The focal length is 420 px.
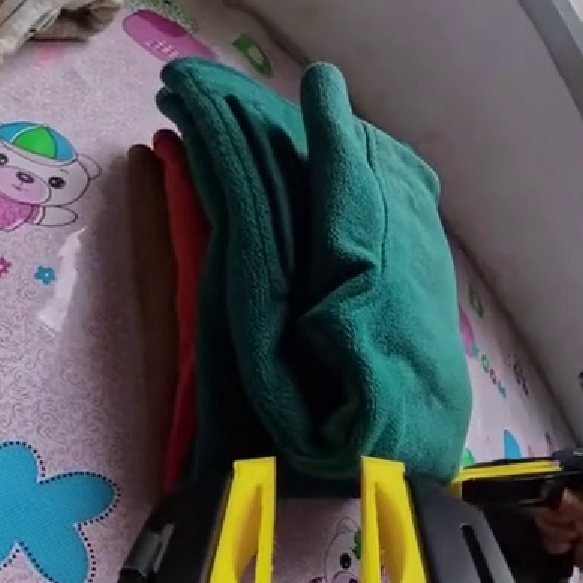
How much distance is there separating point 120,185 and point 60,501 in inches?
9.74

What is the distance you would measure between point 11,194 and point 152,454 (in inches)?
8.29

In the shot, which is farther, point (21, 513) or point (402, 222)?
point (402, 222)

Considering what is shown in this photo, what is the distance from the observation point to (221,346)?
0.209 meters

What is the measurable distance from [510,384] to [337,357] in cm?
97.4

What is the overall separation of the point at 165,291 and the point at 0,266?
0.119 meters

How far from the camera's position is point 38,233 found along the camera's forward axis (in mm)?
270

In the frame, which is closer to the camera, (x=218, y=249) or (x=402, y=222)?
(x=218, y=249)

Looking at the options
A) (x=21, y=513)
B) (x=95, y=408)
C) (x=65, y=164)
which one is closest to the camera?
(x=21, y=513)

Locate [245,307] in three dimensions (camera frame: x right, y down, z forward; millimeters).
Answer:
(-21, 7, 195)

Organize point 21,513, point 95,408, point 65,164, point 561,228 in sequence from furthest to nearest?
point 561,228
point 65,164
point 95,408
point 21,513

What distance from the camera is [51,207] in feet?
0.944

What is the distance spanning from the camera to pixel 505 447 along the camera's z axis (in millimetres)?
794

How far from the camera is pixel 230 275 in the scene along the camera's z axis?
20.5 centimetres

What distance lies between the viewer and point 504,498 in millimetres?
337

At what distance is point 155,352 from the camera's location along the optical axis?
28.6cm

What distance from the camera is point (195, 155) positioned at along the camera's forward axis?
265 mm

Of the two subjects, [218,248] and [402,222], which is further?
[402,222]

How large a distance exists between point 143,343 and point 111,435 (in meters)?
0.070

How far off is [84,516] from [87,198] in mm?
229

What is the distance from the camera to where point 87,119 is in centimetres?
35.7

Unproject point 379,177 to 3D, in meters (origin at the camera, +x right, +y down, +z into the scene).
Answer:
(0.059, -0.082, 0.300)

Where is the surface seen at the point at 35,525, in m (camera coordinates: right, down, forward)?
(-0.140, 0.110, 0.176)
